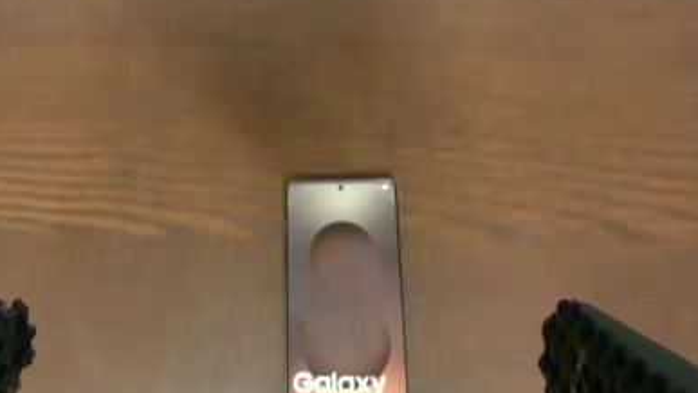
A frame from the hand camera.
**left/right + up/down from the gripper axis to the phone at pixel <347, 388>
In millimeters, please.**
right 39mm, then down 239mm

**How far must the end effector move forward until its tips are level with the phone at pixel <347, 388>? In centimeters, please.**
~18.8cm

